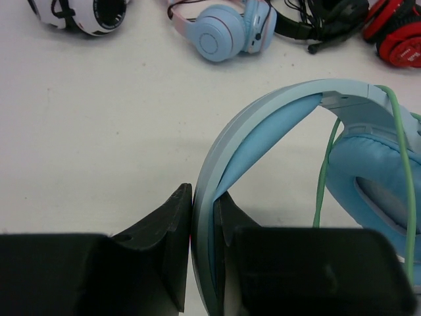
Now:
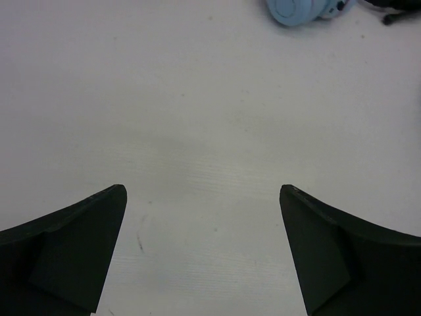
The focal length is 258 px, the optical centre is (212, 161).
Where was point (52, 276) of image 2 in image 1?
on the gripper
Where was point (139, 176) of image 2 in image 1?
[67, 221]
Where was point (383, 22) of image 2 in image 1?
[309, 52]
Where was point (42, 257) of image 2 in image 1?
on the gripper
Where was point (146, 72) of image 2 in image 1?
[79, 116]
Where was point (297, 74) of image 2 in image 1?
[234, 102]
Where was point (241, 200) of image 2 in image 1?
hidden
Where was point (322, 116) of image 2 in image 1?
hidden
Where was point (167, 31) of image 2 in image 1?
[101, 79]
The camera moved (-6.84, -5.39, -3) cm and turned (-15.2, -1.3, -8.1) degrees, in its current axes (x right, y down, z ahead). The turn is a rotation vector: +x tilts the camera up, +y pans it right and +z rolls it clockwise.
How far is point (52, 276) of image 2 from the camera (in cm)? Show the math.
Match in image 1: it moves with the camera, so can't triangulate
Depth by eye ≈ 8.2 cm
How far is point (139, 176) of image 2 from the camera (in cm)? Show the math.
Match in image 1: (67, 221)
Lens distortion: small
Without the rotation = (67, 221) rotated by (15.2, 1.3, 8.1) degrees = (75, 132)
Disparity in x = 75 - 139 = -64 px
Pixels from centre = 75 - 212 = -137 px
Depth = (focal length · move right - pixels from centre · move ahead) / disparity = (258 · (-6.84) - (-137) · (-3)) / (-64) = (-1764.72 - 411) / (-64) = -2175.72 / (-64) = 34.0 cm
